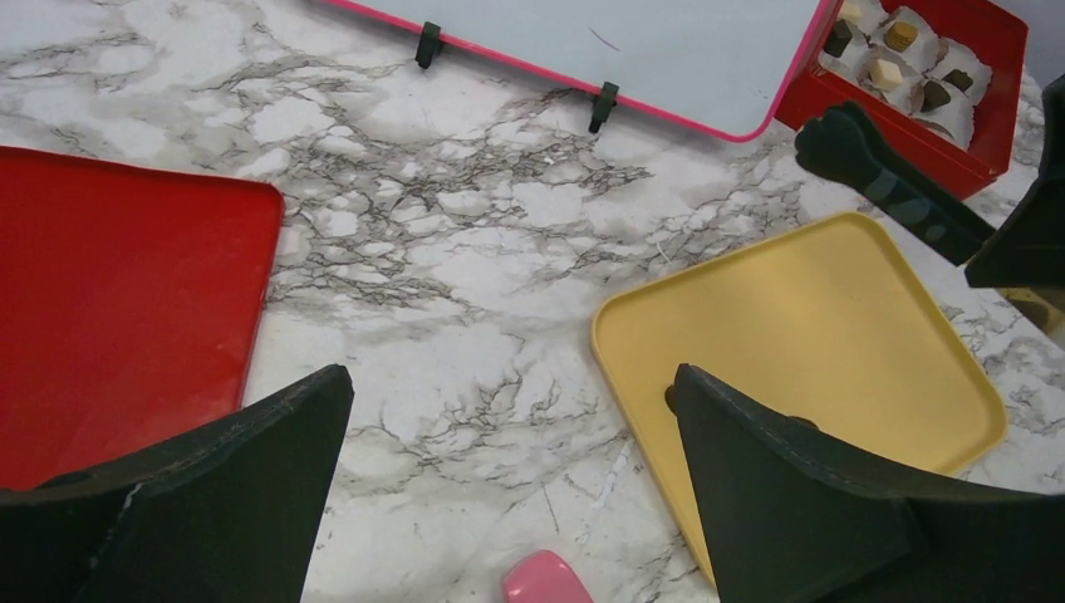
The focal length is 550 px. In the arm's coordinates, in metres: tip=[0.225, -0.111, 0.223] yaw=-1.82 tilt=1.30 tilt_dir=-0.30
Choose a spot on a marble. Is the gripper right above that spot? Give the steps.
Marble: pixel (479, 219)
Where the gripper would land: (454, 476)
Offset right in the image ≈ 0.008 m
Offset up in the image ≈ 0.188 m
Image right, in the arm's axes = (cos(yaw), sin(yaw)) = (cos(-1.82), sin(-1.82)) = (-0.247, -0.969)
Image up, in the arm's axes = (-sin(yaw), cos(yaw)) = (0.969, -0.247)
Move = offset right * image right + offset up * image up = 0.008 * (-0.247, -0.969) + 0.188 * (0.969, -0.247) = (0.180, -0.054) m
New position = tip + move = (0.225, -0.111) + (0.180, -0.054) = (0.405, -0.165) m
Distance to move = sqrt(0.180^2 + (-0.054)^2) = 0.188 m
Lined up (within 0.02 m)? 0.188 >= 0.02, so no
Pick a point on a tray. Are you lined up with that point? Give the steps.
Tray: pixel (808, 317)
Where the gripper would land: (454, 476)
Offset right in the image ≈ 0.278 m
Offset up in the image ≈ 0.131 m
Image right, in the arm's axes = (cos(yaw), sin(yaw)) = (cos(-1.82), sin(-1.82)) = (-0.247, -0.969)
Image up, in the arm's axes = (-sin(yaw), cos(yaw)) = (0.969, -0.247)
Move = offset right * image right + offset up * image up = 0.278 * (-0.247, -0.969) + 0.131 * (0.969, -0.247) = (0.058, -0.302) m
New position = tip + move = (0.225, -0.111) + (0.058, -0.302) = (0.283, -0.413) m
Distance to move = sqrt(0.058^2 + (-0.302)^2) = 0.308 m
Lined up (within 0.02 m)? 0.308 >= 0.02, so no
